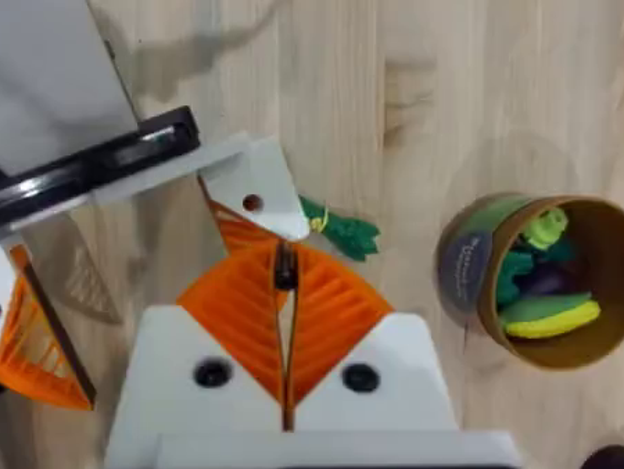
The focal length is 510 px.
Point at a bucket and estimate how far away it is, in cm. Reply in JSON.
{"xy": [605, 236], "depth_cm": 42.0}
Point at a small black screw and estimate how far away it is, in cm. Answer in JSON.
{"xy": [358, 375], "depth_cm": 14.2}
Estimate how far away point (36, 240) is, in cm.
39.5
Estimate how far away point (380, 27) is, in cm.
42.1
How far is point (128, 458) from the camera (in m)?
0.11
